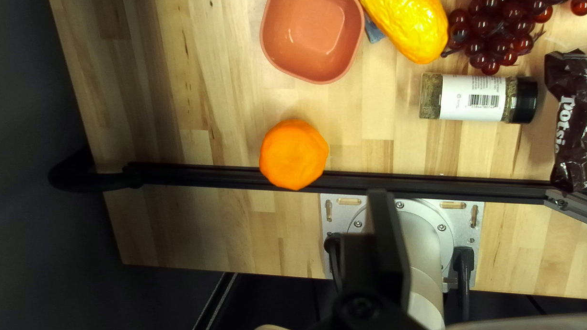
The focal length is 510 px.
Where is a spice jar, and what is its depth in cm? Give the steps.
Position in the image: (461, 97)
Opposite edges: (420, 95), (537, 101)
Size in the image = sqrt((537 - 420)^2 + (101 - 95)^2) = 117 px
Physical size: about 10.7 cm
Distance = focal length * physical size / size in the image = 510 * 10.7 / 117 = 46.6 cm
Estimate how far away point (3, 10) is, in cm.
52.1
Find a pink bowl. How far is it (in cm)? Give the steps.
Position in the image: (314, 13)
Opposite edges: (264, 13), (358, 44)
Size in the image = sqrt((358 - 264)^2 + (44 - 13)^2) = 99 px
Physical size: about 9.6 cm
Distance = focal length * physical size / size in the image = 510 * 9.6 / 99 = 49.5 cm
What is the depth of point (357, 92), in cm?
53.4
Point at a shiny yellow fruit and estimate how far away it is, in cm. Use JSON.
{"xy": [400, 2], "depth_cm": 43.7}
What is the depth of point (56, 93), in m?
0.603
